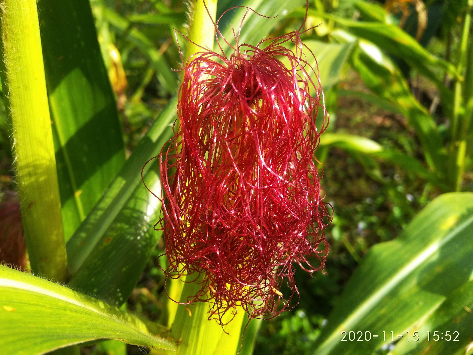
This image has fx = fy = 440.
Question: Would the tangled silk bundle go between two walls 40 mm apart? (yes/no)
Answer: no

Question: what depth is the tangled silk bundle at
Give it in mm.
Answer: about 186 mm

Question: Tell me how long the tangled silk bundle is, end to end. Give it in mm.
Answer: about 120 mm

